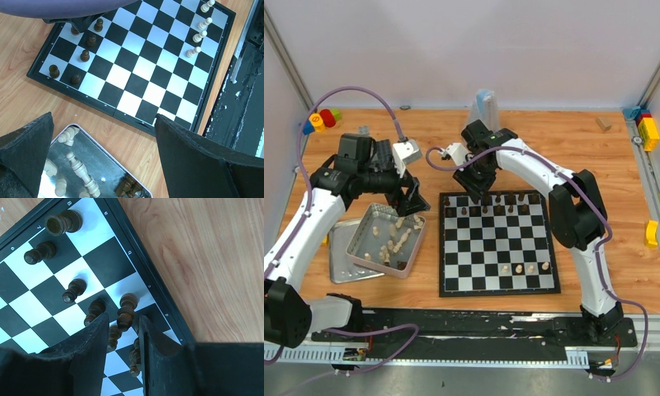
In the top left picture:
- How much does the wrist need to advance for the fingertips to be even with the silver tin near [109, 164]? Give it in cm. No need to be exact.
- roughly 3 cm
